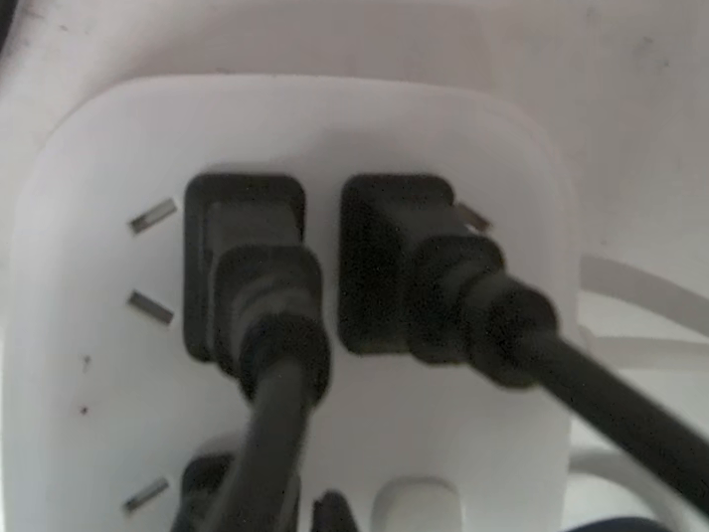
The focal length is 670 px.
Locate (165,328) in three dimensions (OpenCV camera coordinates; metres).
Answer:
(-0.030, 0.009, 0.104)

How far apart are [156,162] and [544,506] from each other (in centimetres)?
9.1

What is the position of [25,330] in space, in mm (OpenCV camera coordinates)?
(-51, 9, 100)

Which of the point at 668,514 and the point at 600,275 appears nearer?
the point at 600,275

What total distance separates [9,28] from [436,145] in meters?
0.079

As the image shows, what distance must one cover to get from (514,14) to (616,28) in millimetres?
25

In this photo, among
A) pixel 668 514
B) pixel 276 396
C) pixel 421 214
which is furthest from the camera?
pixel 668 514

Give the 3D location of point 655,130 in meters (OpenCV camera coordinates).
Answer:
(0.068, -0.030, 0.161)

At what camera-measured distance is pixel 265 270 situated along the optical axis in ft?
0.266

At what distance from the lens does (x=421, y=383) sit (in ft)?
0.398

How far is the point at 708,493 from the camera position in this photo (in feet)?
0.242

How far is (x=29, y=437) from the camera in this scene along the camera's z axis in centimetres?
10.2

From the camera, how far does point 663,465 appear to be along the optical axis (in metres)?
0.074

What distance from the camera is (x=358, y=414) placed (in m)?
0.120

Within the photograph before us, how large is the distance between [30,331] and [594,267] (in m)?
0.122

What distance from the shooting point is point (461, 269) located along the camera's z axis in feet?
0.287

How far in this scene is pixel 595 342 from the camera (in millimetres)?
168

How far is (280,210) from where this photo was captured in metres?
0.096

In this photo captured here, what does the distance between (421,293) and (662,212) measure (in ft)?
0.325

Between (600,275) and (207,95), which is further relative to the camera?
(600,275)

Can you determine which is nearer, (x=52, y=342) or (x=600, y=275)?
(x=52, y=342)

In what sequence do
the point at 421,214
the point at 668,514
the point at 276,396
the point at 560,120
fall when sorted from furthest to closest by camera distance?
the point at 668,514
the point at 560,120
the point at 421,214
the point at 276,396

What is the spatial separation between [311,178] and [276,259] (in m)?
0.027
